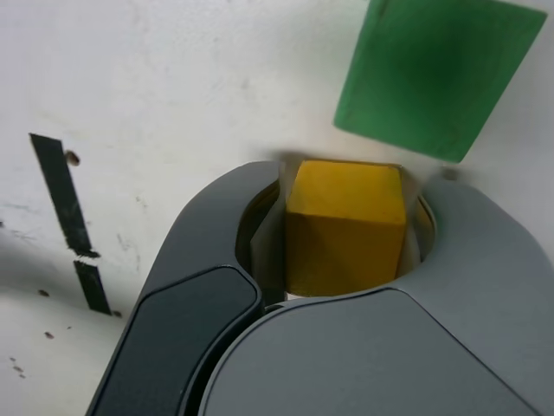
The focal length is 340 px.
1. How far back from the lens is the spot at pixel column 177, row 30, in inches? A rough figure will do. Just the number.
5
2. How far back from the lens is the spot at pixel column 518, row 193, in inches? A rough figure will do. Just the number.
5
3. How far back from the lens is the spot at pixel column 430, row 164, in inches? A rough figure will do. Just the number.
5
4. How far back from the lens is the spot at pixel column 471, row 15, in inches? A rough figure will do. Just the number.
3
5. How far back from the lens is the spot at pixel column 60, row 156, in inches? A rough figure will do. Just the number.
7
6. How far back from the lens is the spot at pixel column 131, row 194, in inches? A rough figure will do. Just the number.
7
